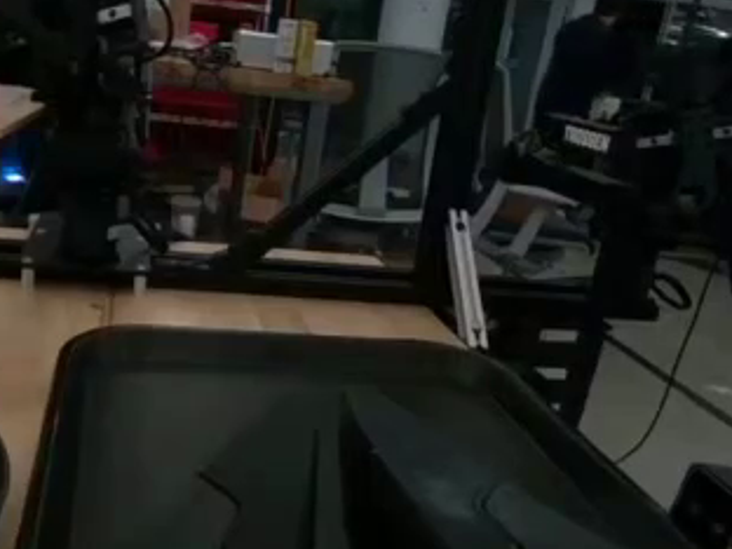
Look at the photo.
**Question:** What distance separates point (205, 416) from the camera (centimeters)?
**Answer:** 50.5 centimeters, roughly.

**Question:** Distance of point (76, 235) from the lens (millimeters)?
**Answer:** About 711 millimeters.

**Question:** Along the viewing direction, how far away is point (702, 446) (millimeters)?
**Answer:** 2781 millimeters.

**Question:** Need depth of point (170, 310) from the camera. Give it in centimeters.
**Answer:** It's 69.7 centimeters away.

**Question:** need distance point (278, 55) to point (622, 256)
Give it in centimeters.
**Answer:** 165.9 centimeters

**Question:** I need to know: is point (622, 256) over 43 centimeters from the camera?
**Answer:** yes

